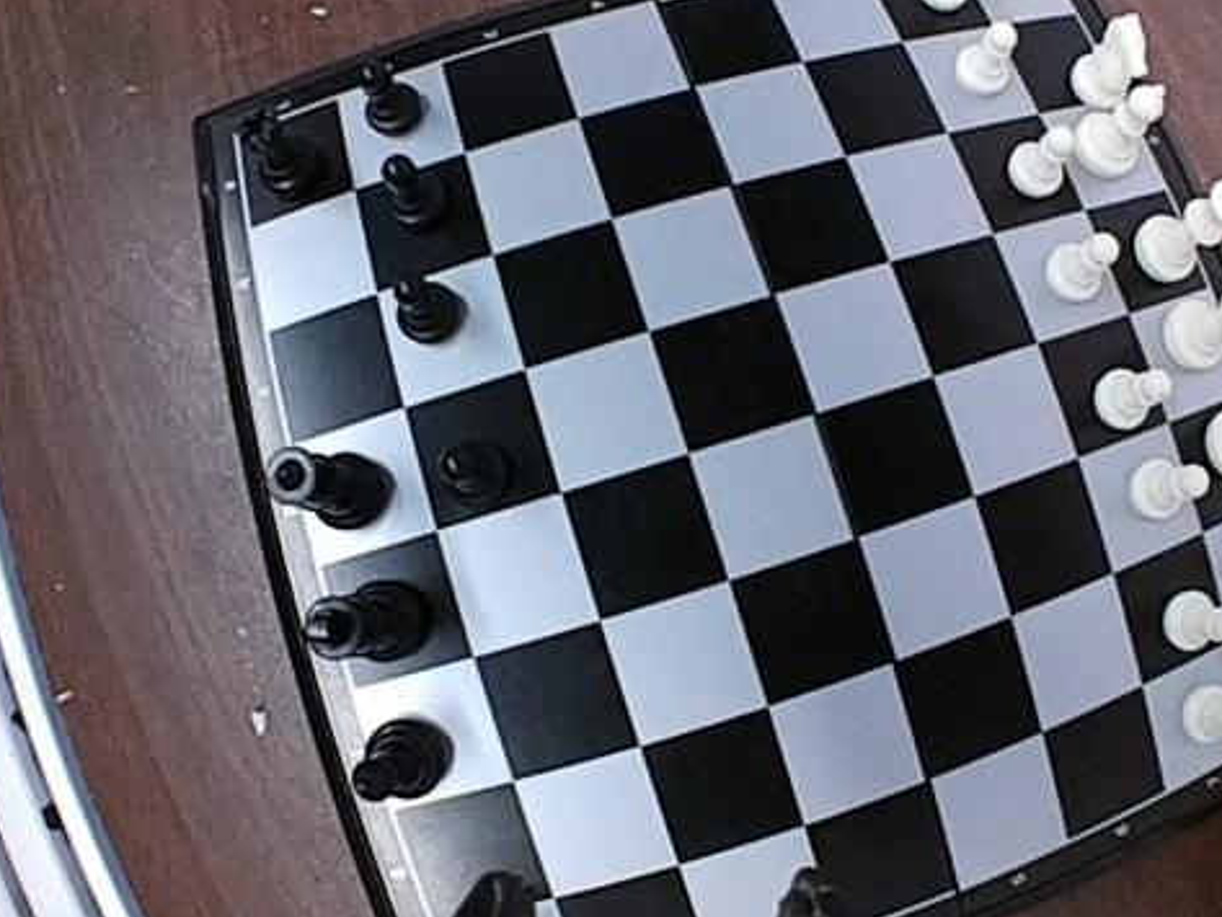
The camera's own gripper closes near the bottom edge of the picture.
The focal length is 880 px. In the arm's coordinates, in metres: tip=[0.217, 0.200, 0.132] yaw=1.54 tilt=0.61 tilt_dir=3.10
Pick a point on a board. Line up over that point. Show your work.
Board: at (812, 595)
Spot straight below the gripper: (650, 760)
Error right in the image ≈ 0.039 m
Error up in the image ≈ 0.038 m
Image right, in the arm's axes = (cos(yaw), sin(yaw)) = (cos(1.54), sin(1.54)) = (0.031, 1.000)
Image up, in the arm's axes = (-sin(yaw), cos(yaw)) = (-1.000, 0.031)
Move = error right × image right + error up × image up = 0.039 × (0.031, 1.000) + 0.038 × (-1.000, 0.031) = (-0.037, 0.040) m
New position = tip + move = (0.217, 0.200) + (-0.037, 0.040) = (0.180, 0.240) m
Length of the move = √((-0.037)² + 0.040²) = 0.054 m
Already lined up (within 0.02 m)? 0.054 ≥ 0.02, so no
